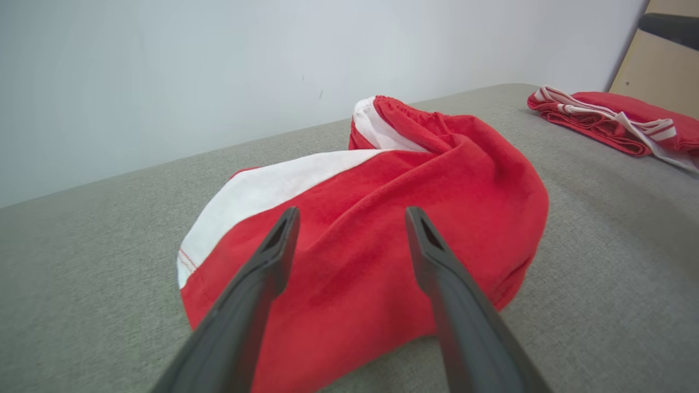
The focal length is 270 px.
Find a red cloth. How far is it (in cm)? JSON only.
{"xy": [350, 310], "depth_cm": 13.1}
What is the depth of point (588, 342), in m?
0.137
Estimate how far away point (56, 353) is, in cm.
12.8
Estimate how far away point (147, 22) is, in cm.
35.7
